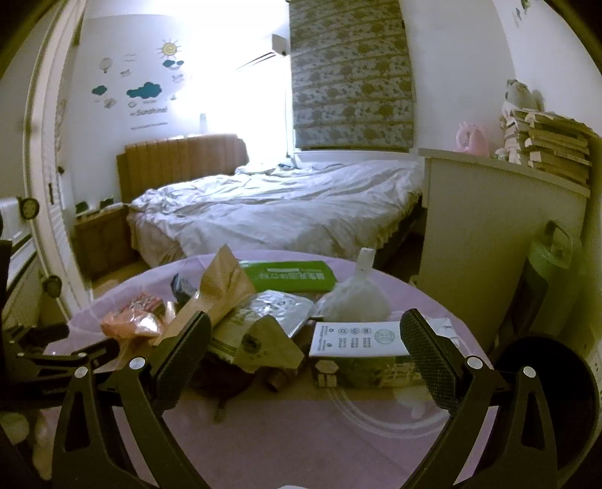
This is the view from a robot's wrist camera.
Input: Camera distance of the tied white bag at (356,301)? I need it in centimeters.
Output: From where the picture was taken, the tied white bag at (356,301) is about 21.7 centimetres away.
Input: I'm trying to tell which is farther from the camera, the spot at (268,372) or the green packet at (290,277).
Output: Of the spot at (268,372) and the green packet at (290,277), the camera is farther from the green packet at (290,277).
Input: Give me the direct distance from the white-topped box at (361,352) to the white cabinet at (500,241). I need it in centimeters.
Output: Straight-line distance, the white-topped box at (361,352) to the white cabinet at (500,241): 63.0 centimetres.
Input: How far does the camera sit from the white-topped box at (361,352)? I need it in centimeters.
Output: Judging by eye, the white-topped box at (361,352) is 15.5 centimetres from the camera.
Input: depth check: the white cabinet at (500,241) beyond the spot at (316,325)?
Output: yes
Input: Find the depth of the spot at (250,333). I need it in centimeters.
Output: The depth at the spot at (250,333) is 13.0 centimetres.
